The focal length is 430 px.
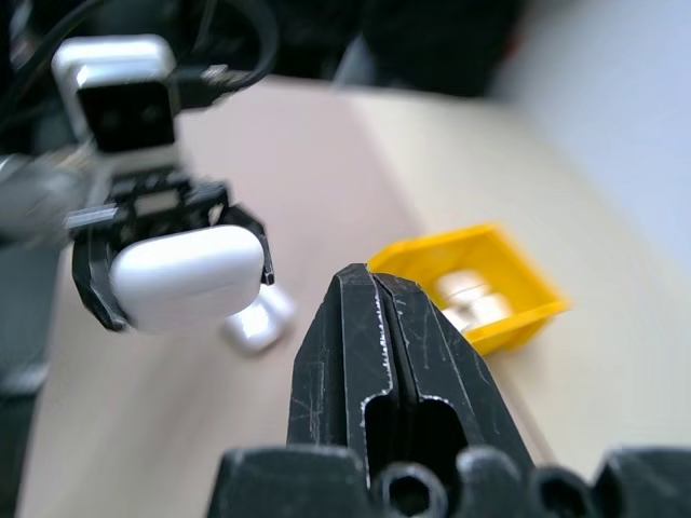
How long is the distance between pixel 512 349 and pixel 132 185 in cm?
37.5

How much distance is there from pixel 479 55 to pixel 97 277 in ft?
2.765

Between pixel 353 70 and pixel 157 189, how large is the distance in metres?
0.807

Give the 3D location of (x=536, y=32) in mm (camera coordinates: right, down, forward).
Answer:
(394, -454, 856)

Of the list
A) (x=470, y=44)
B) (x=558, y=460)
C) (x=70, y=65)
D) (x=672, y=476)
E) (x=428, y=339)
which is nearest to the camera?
(x=672, y=476)

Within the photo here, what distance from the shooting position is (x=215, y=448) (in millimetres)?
309

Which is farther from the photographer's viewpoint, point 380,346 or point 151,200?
point 151,200

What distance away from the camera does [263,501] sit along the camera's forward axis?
43 mm

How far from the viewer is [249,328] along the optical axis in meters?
0.370

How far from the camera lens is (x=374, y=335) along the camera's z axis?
0.217 feet

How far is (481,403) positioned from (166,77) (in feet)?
0.664

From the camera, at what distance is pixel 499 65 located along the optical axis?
0.855 m

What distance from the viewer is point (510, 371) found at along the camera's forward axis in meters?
0.418

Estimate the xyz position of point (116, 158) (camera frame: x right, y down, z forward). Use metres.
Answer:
(-0.113, -0.050, 0.213)

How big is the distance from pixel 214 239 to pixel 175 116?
83mm

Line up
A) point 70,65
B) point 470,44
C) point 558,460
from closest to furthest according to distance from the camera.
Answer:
1. point 70,65
2. point 558,460
3. point 470,44

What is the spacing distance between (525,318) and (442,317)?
1.099ft

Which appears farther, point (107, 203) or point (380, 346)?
point (107, 203)

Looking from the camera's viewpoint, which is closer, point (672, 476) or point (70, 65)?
point (672, 476)

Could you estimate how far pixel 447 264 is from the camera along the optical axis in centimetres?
42.4

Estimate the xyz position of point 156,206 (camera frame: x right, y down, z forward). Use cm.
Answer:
(-9.5, -2.6, 21.9)

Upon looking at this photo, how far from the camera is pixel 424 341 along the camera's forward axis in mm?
67

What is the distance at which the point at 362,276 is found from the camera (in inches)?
3.22
